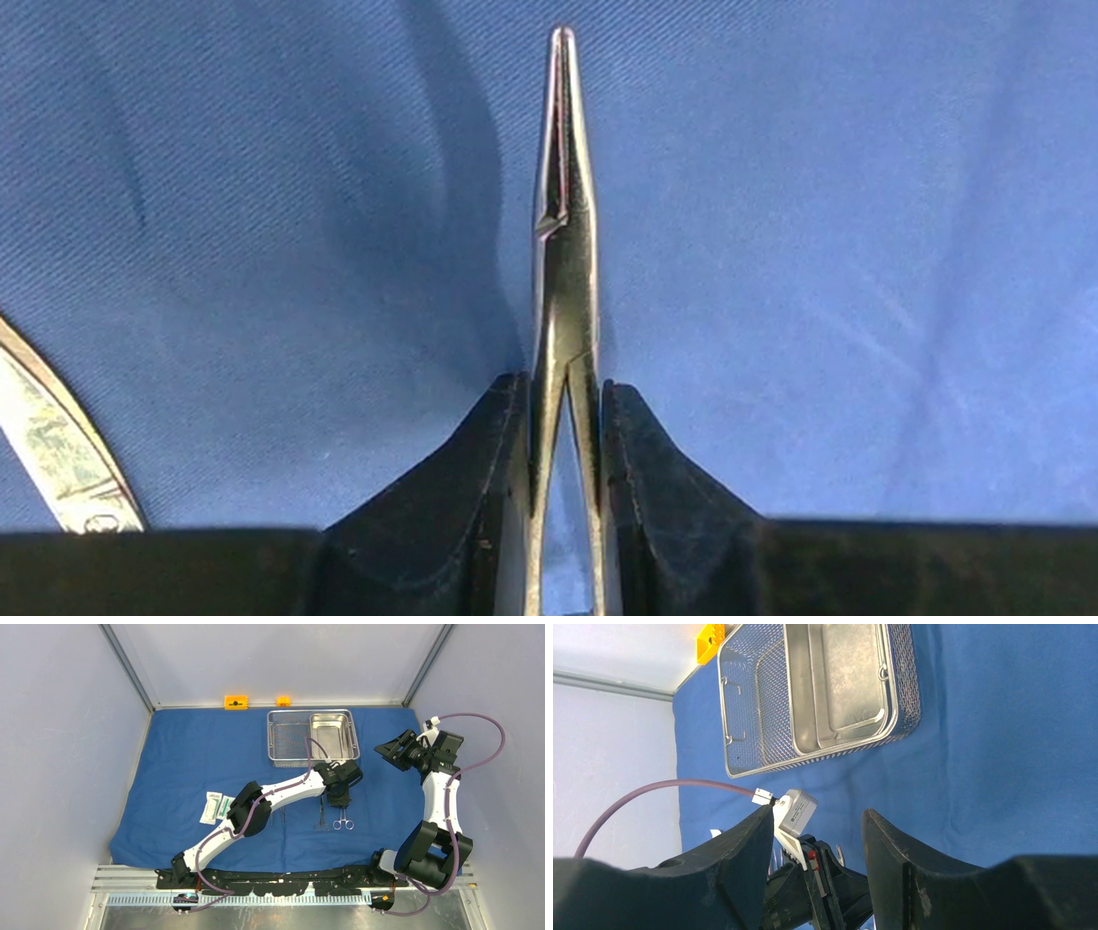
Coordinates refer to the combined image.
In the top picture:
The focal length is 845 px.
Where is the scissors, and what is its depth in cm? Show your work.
Position in the image: (40, 433)
Endpoints: (5, 436), (74, 394)
Size in pixels = sqrt((74 - 5)^2 + (436 - 394)^2) = 81 px
Real size: about 1.1 cm
Depth = focal length * real size / size in pixels = 845 * 1.1 / 81 = 11.5 cm
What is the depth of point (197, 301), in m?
0.12
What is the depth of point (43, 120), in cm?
9.7
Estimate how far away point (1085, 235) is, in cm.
18.5
